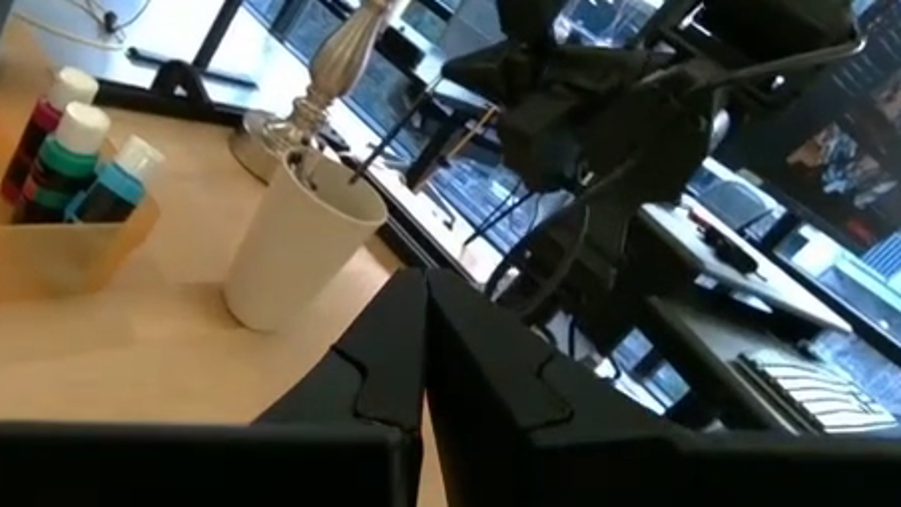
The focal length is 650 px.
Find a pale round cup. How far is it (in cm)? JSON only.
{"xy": [309, 228], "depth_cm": 42.9}
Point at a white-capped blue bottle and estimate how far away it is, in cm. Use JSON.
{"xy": [106, 204], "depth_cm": 39.3}
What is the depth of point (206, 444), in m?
0.04
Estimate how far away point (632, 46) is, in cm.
42.6
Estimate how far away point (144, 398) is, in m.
0.37
